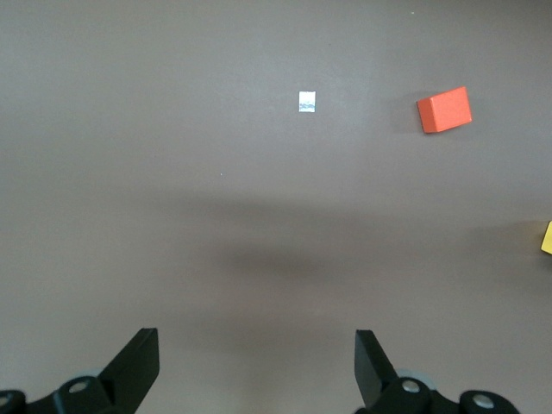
Prompt: What is the Euclidean distance from the gripper fingertips to the orange cube? A rough figure will do.
Response: 43 cm.

